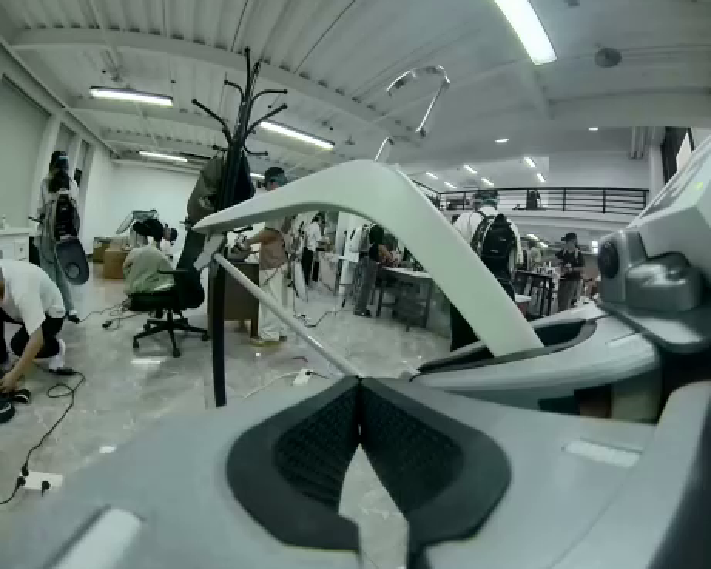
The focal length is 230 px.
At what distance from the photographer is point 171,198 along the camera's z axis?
4.342 meters

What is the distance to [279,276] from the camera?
6.520ft

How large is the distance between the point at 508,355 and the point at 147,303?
2.261 m

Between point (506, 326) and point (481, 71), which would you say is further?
point (481, 71)

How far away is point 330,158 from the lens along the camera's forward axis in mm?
4246

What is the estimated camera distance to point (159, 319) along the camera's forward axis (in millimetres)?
1804

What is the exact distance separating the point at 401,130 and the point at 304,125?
5.189 feet

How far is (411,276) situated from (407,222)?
329.6 centimetres

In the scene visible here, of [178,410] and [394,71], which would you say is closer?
[178,410]

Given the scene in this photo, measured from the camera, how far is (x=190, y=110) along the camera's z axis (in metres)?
2.782

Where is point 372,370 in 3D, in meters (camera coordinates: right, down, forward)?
(0.150, 0.773, 2.024)

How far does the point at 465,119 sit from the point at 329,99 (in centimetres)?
179.9

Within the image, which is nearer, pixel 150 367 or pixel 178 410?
pixel 178 410

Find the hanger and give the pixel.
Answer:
(389, 207)

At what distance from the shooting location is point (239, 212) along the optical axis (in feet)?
0.572

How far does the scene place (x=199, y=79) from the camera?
6.687ft

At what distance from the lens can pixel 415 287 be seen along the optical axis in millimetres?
3495

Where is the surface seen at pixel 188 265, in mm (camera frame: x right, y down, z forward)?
(-1496, -146, 1834)
